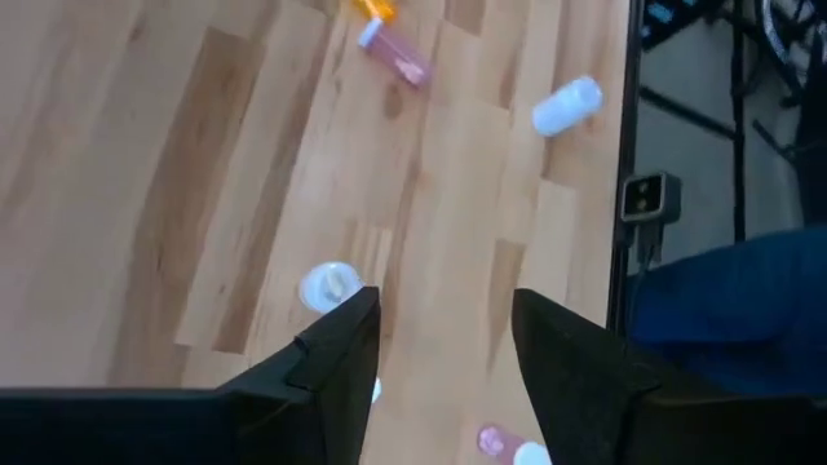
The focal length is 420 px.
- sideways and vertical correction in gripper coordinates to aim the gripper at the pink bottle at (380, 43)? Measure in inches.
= left 1.6, up 3.5
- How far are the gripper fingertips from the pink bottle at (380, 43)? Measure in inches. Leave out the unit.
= 12.3
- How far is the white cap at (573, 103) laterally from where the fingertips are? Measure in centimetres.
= right 12.5
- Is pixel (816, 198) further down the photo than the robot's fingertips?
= no
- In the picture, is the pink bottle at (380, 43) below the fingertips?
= no
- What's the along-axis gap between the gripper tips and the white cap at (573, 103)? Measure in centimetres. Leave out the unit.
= 28.4
